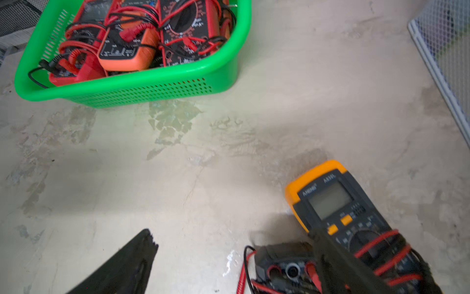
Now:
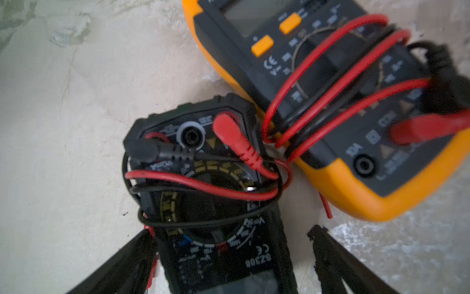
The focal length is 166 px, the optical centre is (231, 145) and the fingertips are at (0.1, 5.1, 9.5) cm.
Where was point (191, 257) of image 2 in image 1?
out of view
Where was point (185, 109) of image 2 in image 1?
[291, 255]
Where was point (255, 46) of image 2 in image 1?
[328, 228]
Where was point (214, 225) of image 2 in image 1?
out of view
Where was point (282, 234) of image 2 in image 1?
out of view
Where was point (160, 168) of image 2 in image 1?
[274, 286]
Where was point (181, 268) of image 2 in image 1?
out of view
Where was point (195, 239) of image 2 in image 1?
out of view
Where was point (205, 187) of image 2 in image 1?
out of view
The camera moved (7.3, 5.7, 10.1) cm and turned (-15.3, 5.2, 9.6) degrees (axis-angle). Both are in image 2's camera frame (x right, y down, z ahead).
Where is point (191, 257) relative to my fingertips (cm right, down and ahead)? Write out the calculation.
Same point in image 1: out of view, so can't triangulate
Estimated depth ≈ 8.4 cm
Right of the camera ≈ -2.1 cm
Down from the camera ≈ 5.3 cm
From the fingertips = (right, down, depth) - fingertips = (-2.1, 5.3, 8.4) - (0.1, 5.1, 9.5) = (-2.2, 0.2, -1.1) cm
Between the fingers? maybe
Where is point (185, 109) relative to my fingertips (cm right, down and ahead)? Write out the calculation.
Same point in image 1: (291, 255)
Lens distortion: small
With the camera's turn undone = (291, 255) rotated by (15.3, -5.2, -9.6) degrees = (280, 189)
Shift in x = 280 - 185 = 95 px
Pixels from centre = 280 - 231 = 49 px
Depth = (focal length · move right - pixels from centre · move ahead) / shift = (166 · 7.3 - 49 · 10.1) / 95 = (1211.8 - 494.9) / 95 = 716.9 / 95 = 7.5 cm
Right of the camera = (x - centre x) · depth / focal length = (185 - 231) · 7.5 / 166 = -2.1 cm
Down from the camera = (y - centre y) · depth / focal length = (109 - 145) · 7.5 / 166 = -1.6 cm
From the fingertips = (right, down, depth) - fingertips = (-2.1, -1.6, 7.5) - (0.1, 5.1, 9.5) = (-2.2, -6.7, -2.0) cm
Between the fingers? no
